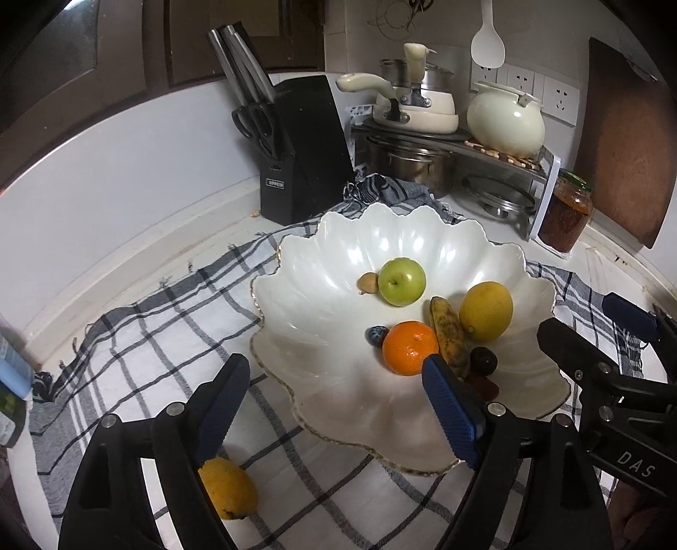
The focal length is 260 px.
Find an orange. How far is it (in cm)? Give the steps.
Location: (410, 342)
Opposite edges: (390, 368), (427, 325)
Span in the image = √((427 - 390)² + (368 - 325)²) = 57 px
Physical span ≈ 4.5 cm
Depth = focal length × physical span / span in the image = 260 × 4.5 / 57 = 20.5 cm
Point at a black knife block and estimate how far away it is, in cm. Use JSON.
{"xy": [306, 184], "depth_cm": 36.6}
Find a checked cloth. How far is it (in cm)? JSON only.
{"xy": [149, 352], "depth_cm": 23.1}
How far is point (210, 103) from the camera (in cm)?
28.3
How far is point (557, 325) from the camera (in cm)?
9.3
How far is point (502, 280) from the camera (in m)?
0.252
